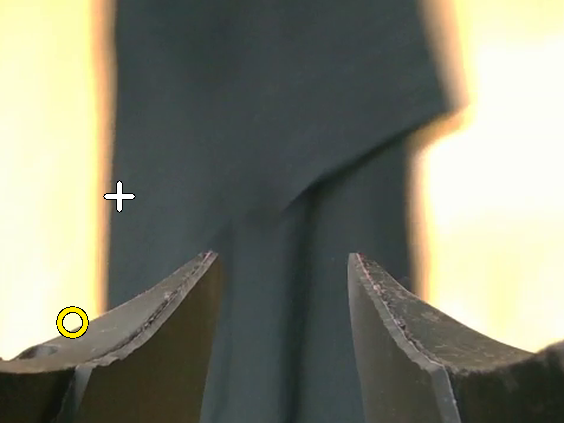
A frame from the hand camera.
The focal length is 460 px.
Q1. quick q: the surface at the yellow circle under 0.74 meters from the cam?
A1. Yes

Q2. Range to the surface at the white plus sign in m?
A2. ~0.382 meters

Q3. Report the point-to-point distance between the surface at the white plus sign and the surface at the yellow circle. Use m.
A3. ~0.115 meters

